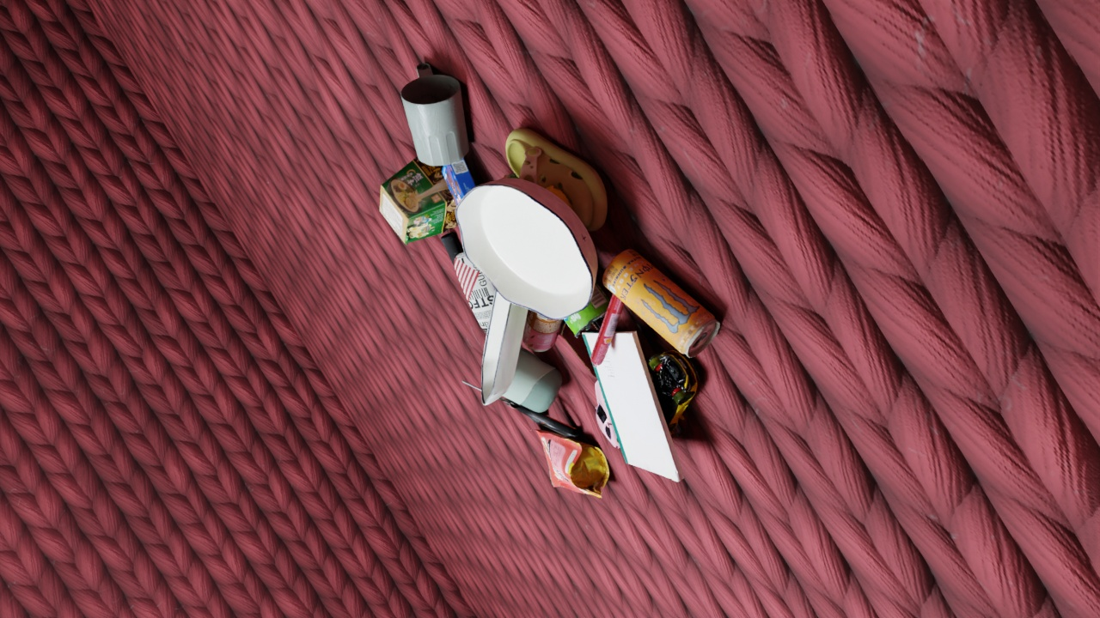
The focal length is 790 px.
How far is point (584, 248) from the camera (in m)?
1.051
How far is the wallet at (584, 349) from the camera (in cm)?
117.2
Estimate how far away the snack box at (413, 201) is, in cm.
130.4
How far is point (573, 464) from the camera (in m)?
1.405
